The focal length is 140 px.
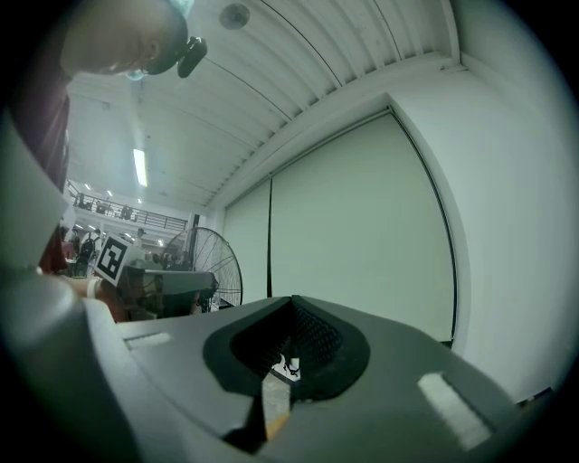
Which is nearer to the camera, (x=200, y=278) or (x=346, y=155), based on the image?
(x=200, y=278)

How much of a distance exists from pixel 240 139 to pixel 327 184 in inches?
56.80

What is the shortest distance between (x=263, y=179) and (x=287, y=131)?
0.84m

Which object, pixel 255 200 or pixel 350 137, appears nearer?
pixel 350 137

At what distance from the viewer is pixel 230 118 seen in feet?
4.46

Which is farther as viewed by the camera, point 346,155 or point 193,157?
point 193,157

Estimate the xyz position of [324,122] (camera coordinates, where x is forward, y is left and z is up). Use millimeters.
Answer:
(1184, -343, 1100)

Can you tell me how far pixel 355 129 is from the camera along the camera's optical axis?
3.827 feet

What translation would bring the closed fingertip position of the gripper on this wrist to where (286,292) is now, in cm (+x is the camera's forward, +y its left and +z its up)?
(129.7, 4.6, -64.2)

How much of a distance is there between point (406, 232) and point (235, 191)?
8.781 feet

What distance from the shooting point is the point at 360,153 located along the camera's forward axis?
110.1cm

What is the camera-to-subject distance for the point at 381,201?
3.053 feet

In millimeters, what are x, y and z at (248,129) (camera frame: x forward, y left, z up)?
(1556, 575, 1332)

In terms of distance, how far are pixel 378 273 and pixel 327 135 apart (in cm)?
147.7

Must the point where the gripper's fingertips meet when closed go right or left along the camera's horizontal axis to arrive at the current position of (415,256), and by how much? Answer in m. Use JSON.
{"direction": "right", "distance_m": 0.830}

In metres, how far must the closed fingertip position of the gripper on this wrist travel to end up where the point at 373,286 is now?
1.03

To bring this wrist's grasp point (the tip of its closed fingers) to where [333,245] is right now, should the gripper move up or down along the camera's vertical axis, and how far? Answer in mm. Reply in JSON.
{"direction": "down", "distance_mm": 93}

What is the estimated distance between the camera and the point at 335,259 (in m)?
1.11

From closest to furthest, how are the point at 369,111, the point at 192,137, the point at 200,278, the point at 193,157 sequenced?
the point at 200,278
the point at 369,111
the point at 192,137
the point at 193,157

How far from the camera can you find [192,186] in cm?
270.7

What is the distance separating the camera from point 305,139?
1419 mm

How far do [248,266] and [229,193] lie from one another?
1543 mm

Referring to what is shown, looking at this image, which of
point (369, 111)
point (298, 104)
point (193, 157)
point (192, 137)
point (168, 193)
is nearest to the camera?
point (369, 111)

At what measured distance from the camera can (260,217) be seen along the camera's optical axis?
201.6 cm

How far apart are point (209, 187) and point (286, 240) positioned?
2496 mm

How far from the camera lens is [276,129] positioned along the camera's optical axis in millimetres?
1591

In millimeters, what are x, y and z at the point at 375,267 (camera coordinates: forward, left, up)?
(879, -614, -280)
